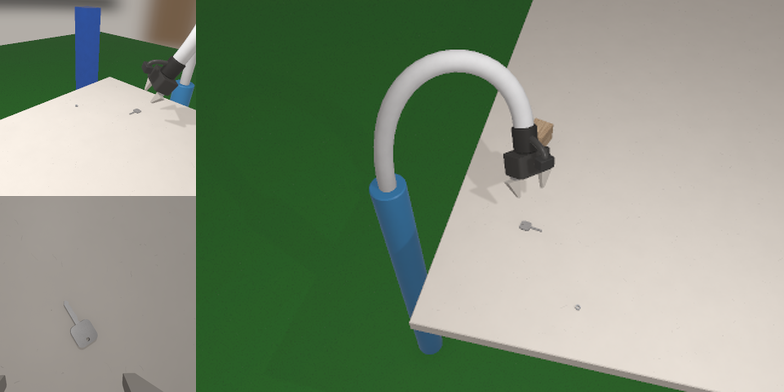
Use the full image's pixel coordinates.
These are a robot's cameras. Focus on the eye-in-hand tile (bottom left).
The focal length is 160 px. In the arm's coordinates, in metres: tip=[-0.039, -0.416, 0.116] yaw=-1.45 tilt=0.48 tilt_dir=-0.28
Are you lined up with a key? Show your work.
Key: pixel (81, 328)
Spot straight below the gripper: (57, 354)
Gap right in the image ≈ 0.025 m
Gap up in the image ≈ 0.025 m
Image right, in the arm's axes = (cos(yaw), sin(yaw)) = (cos(-1.45), sin(-1.45)) = (0.121, -0.993)
Image up, in the arm's axes = (-sin(yaw), cos(yaw)) = (0.993, 0.121)
Move = gap right · image right + gap up · image up = 0.025 · (0.121, -0.993) + 0.025 · (0.993, 0.121) = (0.028, -0.022) m
New position = tip + move = (-0.039, -0.416) + (0.028, -0.022) = (-0.011, -0.438) m
Length of the move = √(0.028² + (-0.022)²) = 0.036 m
Lined up (within 0.02 m)? 0.036 ≥ 0.02, so no
